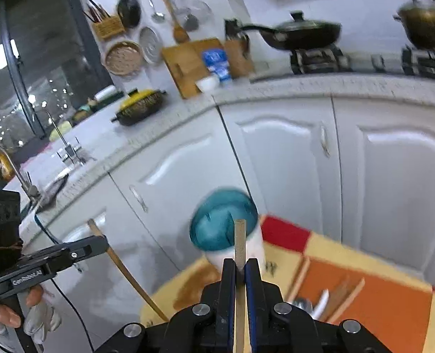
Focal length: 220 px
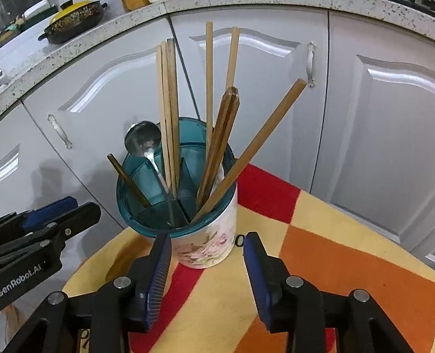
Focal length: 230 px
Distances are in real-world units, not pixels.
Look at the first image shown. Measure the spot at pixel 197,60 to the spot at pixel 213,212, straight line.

35.1 in

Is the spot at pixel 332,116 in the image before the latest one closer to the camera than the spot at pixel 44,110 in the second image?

no

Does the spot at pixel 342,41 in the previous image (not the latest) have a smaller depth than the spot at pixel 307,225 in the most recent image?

no

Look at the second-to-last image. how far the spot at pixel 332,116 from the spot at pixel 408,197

12.1 in

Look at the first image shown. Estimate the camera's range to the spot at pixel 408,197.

17.0 in

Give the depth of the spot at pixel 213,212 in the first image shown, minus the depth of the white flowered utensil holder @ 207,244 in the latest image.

8.0 in

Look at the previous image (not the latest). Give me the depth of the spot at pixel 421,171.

14.8 in

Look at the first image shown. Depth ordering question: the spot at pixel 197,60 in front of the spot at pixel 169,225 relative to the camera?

no

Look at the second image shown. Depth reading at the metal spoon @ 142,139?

8.9 in

